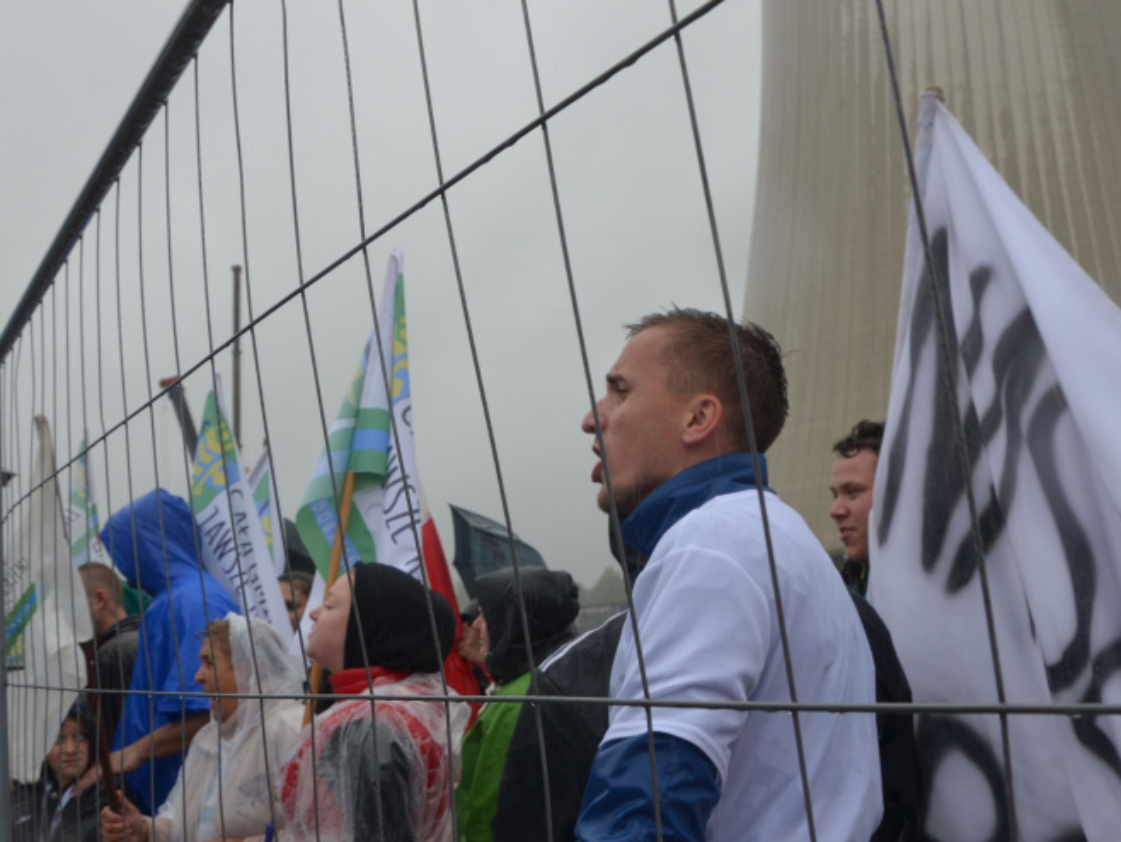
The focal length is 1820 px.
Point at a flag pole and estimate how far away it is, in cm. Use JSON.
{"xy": [327, 578], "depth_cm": 347.7}
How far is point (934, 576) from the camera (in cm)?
228.3
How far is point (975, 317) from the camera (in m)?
2.223
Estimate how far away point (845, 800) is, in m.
2.218
